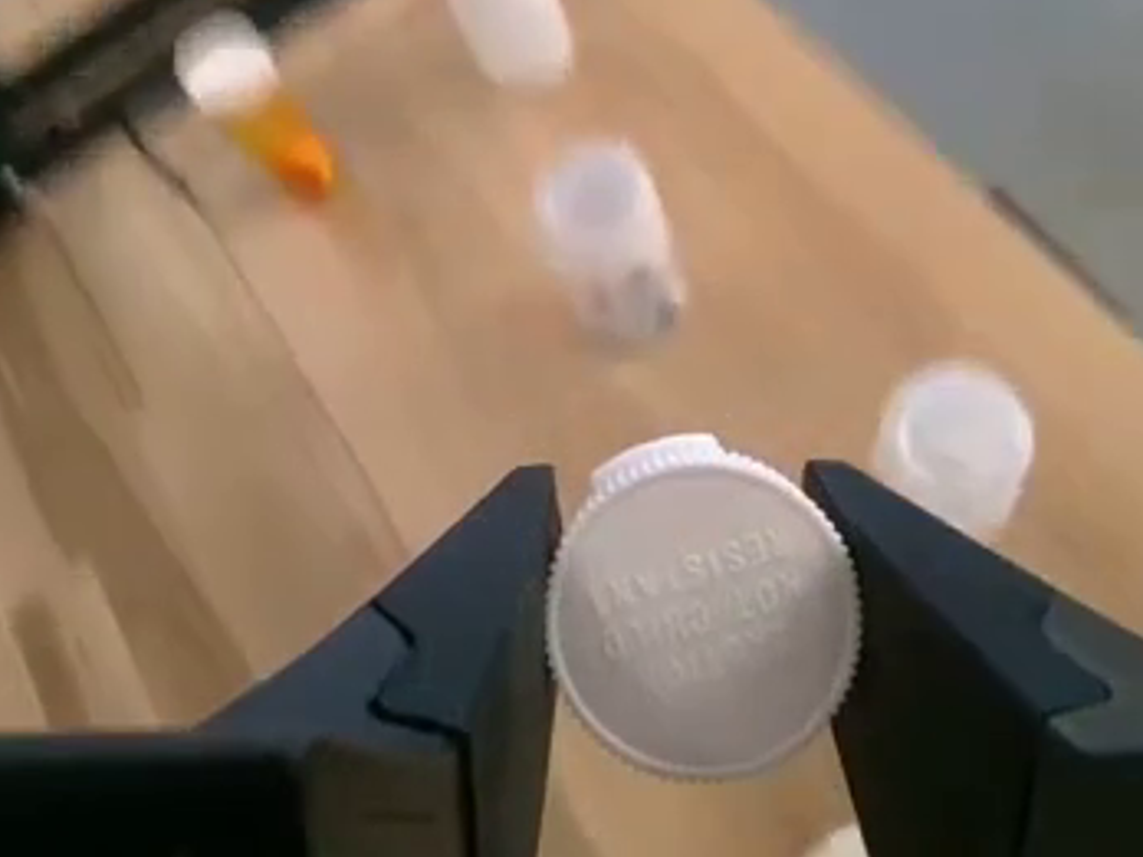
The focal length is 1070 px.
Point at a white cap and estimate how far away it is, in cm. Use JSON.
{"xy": [704, 592], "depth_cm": 8.7}
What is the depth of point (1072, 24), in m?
1.500
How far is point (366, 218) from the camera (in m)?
0.352
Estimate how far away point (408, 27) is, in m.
0.384
